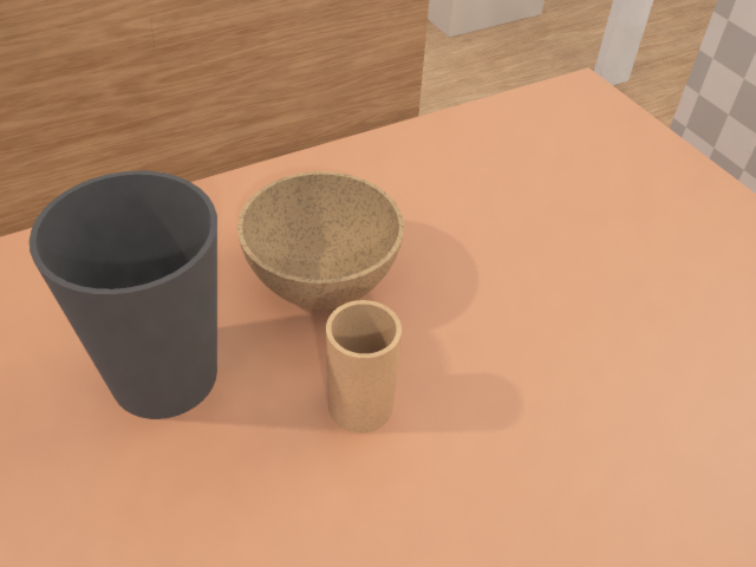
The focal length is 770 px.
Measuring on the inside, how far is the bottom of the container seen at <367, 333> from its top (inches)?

2.3 inches

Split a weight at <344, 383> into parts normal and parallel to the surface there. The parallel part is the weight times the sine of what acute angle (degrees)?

89°

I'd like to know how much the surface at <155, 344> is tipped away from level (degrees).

84°

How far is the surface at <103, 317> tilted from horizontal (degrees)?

84°

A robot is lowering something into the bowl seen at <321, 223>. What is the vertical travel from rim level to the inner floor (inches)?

1.8 inches

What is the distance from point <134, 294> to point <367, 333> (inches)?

5.1 inches

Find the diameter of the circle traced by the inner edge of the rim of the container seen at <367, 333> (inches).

1.3 inches

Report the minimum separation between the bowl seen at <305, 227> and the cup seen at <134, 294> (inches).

1.3 inches

